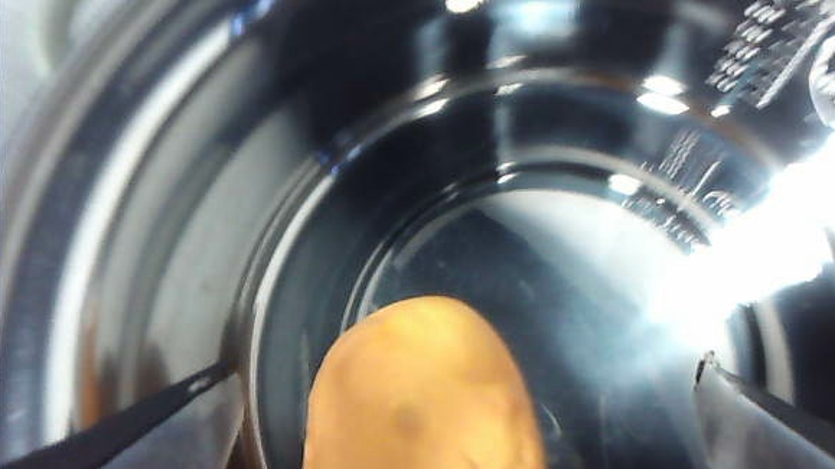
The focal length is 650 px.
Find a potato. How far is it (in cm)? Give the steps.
Location: (423, 449)
Edges: (305, 448), (544, 448)
Apparent size = 544 - 305 = 239 px
True size ≈ 5.5 cm
Distance = focal length * true size / apparent size = 650 * 5.5 / 239 = 15.0 cm
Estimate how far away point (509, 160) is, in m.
0.242
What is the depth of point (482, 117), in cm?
22.9
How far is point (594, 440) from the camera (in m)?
0.220
